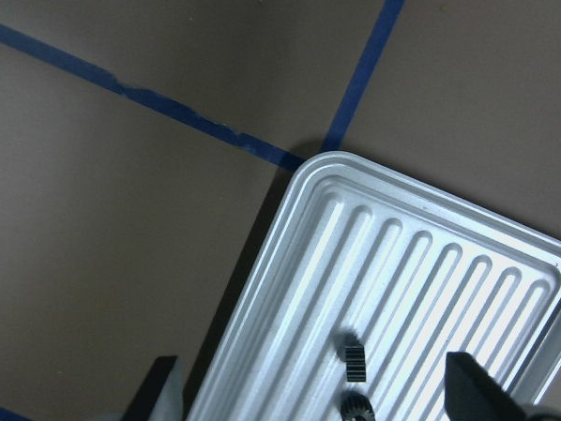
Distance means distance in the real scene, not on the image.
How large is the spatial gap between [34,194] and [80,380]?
0.13 meters

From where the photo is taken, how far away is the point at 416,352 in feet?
0.94

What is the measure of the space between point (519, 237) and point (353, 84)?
0.14 meters

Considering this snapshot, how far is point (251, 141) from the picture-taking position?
26.2cm

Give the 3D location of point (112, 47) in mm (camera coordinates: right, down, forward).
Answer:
(-98, -95, 252)

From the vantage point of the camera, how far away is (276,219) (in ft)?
0.85

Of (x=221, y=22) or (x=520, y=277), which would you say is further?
(x=520, y=277)

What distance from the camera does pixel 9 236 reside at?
0.906 feet

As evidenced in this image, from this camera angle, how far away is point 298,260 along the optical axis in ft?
0.90

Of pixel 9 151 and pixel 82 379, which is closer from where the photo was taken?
pixel 9 151

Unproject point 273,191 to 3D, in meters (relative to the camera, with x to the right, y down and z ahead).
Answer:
(-0.004, -0.012, 0.268)

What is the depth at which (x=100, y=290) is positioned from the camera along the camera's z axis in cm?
28.2

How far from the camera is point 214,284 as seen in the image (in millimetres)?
281

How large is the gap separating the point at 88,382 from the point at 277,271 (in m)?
0.15

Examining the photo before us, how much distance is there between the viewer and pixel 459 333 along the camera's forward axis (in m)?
0.28

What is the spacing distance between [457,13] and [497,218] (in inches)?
4.76

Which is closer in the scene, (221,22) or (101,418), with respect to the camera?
(221,22)

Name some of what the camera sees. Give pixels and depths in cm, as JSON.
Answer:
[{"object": "ridged silver tray", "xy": [417, 281], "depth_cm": 27.6}]
